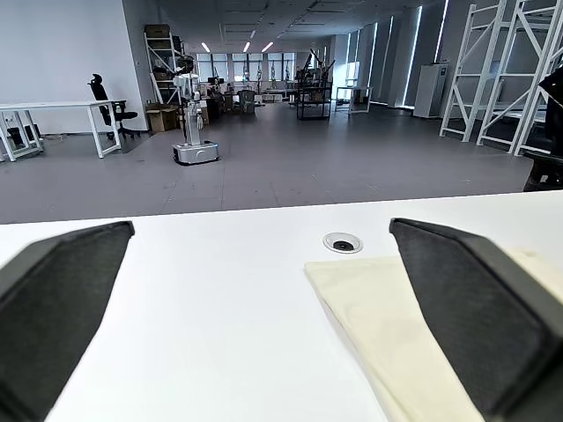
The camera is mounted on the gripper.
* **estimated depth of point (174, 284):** 34.1 centimetres
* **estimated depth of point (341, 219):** 50.0 centimetres
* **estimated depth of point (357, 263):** 37.9 centimetres
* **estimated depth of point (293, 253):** 40.6 centimetres
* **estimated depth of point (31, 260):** 5.6 centimetres
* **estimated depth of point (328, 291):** 33.0 centimetres
